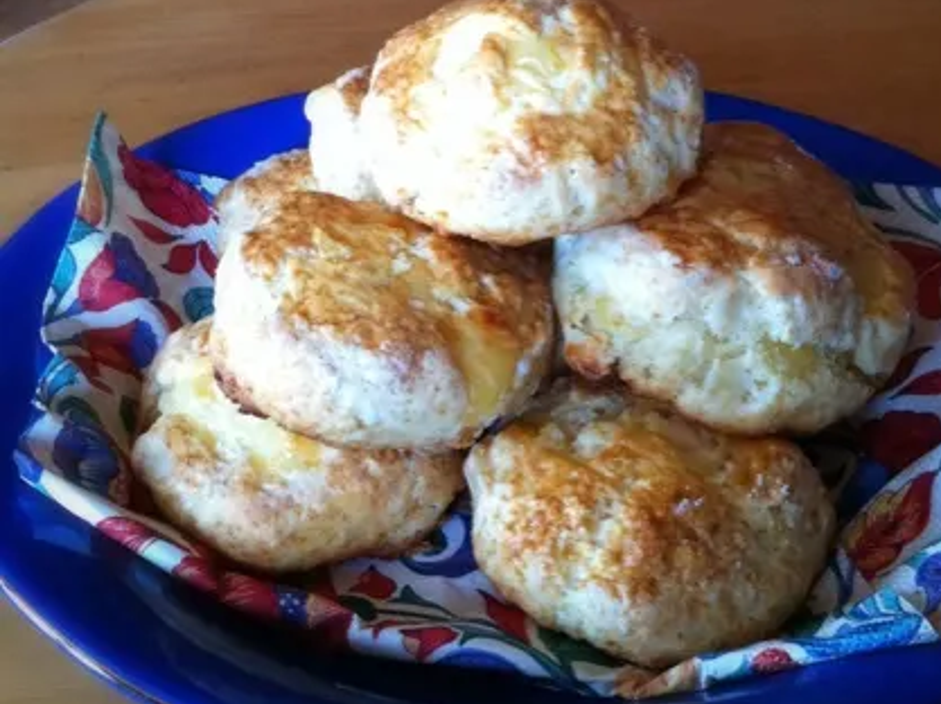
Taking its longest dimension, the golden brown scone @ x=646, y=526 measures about 0.073 metres.
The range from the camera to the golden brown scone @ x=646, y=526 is 0.447 metres.
